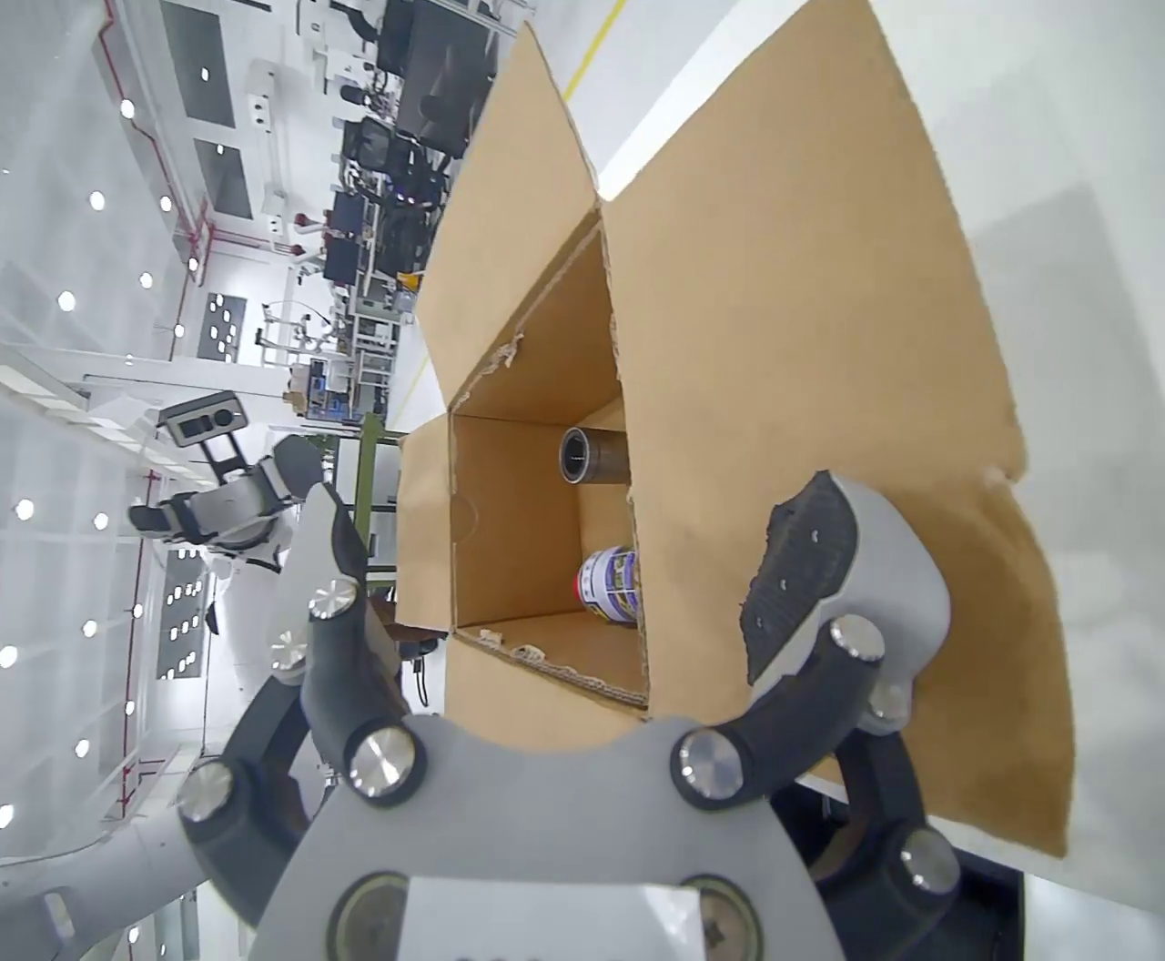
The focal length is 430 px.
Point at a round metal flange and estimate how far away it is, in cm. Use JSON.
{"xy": [851, 632], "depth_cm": 6.9}
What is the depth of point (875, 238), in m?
0.11
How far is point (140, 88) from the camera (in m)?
4.24
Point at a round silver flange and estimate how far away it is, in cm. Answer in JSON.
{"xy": [207, 785], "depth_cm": 5.9}
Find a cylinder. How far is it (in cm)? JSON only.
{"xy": [604, 585], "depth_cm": 36.4}
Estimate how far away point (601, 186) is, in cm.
50.4
